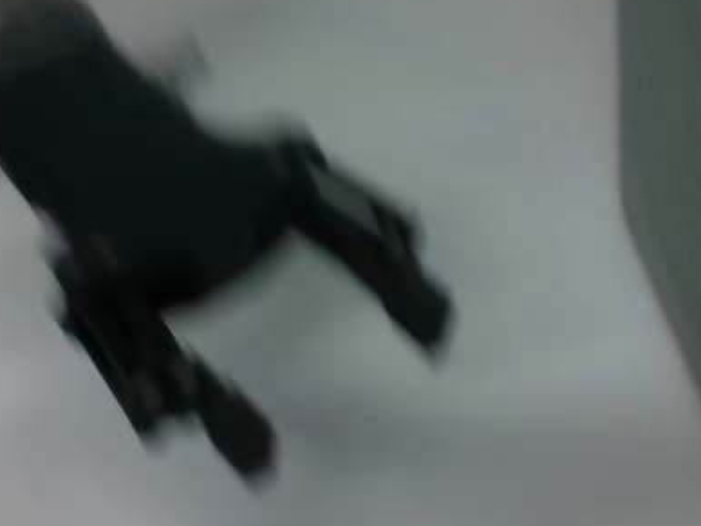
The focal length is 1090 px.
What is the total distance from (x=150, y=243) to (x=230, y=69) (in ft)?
0.836

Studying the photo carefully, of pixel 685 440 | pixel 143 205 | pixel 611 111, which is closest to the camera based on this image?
pixel 143 205

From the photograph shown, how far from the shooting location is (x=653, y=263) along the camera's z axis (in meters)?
0.379

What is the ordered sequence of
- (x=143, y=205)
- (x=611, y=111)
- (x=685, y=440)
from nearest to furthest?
(x=143, y=205) < (x=685, y=440) < (x=611, y=111)

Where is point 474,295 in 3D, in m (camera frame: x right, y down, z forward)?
(0.046, 0.012, 0.406)

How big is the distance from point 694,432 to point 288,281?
0.510ft

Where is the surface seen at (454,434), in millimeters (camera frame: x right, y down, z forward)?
(35, 57, 367)

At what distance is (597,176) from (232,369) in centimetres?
16.2

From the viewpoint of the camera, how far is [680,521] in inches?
13.31

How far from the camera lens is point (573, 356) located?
38.1cm

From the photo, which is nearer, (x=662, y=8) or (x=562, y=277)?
(x=662, y=8)

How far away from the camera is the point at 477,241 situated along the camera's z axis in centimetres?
42.4

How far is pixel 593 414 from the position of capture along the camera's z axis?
365 mm

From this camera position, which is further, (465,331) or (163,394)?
(465,331)

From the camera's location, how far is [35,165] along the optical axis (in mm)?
270

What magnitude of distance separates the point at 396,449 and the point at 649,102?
0.137m

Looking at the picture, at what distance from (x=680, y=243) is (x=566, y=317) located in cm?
6.0

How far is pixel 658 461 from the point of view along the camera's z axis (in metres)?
0.352

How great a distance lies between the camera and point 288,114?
0.486 meters

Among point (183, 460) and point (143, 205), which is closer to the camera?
point (143, 205)

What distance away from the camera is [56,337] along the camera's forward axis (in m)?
0.420

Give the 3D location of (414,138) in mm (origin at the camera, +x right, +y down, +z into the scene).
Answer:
(27, -53, 465)

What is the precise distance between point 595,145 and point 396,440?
0.508 feet
